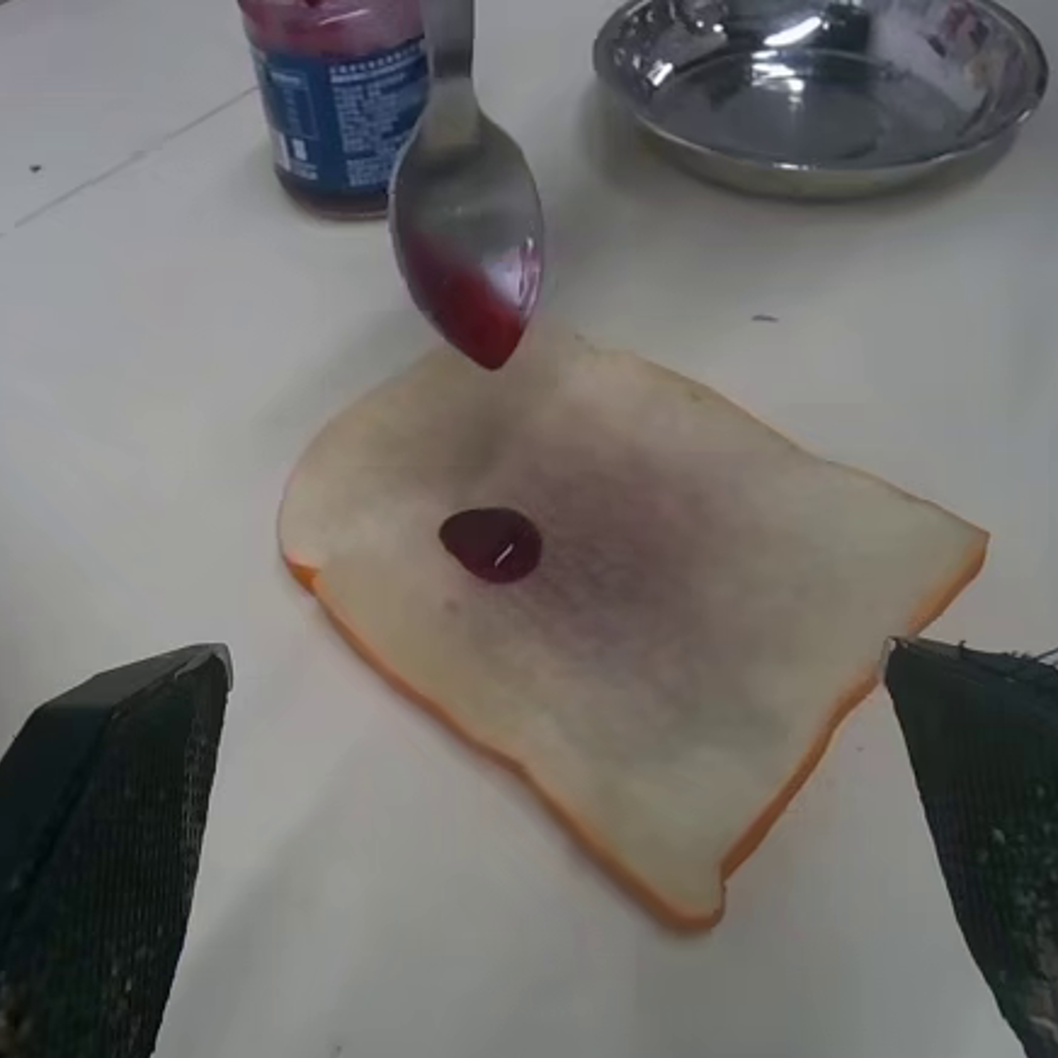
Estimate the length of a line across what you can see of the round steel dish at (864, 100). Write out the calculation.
Actual size ~ 12.6 cm
Edges: (622, 100), (1039, 100)
Size in pixels = 1039 - 622 = 417 px
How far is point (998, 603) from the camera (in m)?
0.205
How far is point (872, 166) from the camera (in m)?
0.277
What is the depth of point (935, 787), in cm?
9.4
